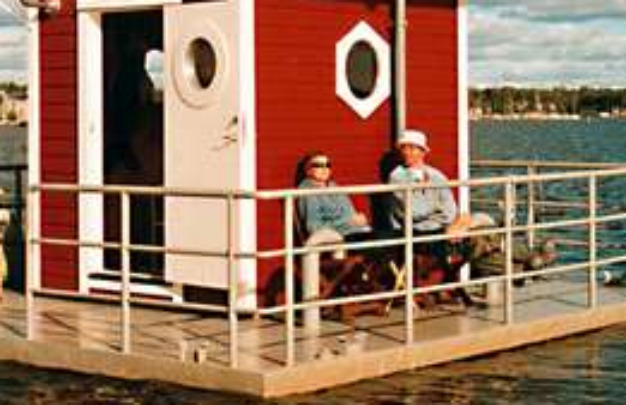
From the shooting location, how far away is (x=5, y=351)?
11.4 meters

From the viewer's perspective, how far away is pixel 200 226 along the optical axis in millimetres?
11988

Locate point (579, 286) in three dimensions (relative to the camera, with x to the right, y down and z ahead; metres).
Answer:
(2.79, 0.87, 14.62)

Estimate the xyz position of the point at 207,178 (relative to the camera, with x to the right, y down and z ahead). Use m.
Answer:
(-0.93, -0.21, 12.01)

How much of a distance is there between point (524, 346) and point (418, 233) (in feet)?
4.43

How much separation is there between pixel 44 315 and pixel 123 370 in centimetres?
204

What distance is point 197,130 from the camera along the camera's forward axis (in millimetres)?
12082

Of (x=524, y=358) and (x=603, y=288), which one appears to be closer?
(x=524, y=358)

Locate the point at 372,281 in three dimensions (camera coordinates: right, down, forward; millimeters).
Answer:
(526, 695, 12210)

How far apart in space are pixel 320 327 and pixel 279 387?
161cm

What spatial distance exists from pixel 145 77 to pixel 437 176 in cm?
315

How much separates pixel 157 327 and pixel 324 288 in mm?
1520

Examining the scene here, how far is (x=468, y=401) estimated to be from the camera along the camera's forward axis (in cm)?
1045

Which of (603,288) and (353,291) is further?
(603,288)

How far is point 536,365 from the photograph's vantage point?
11762mm

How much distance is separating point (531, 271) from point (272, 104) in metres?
3.03

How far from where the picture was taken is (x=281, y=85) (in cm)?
1208

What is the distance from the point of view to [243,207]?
1181cm

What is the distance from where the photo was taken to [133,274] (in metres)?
12.8

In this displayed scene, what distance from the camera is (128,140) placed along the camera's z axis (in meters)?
13.3
